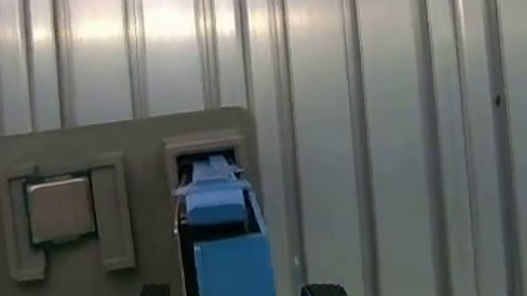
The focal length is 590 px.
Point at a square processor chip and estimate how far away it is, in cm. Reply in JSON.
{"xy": [58, 207], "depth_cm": 30.4}
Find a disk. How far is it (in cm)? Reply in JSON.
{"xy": [233, 277], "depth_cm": 16.3}
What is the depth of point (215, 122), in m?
0.315
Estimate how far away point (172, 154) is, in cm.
27.9
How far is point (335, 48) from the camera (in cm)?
32.7
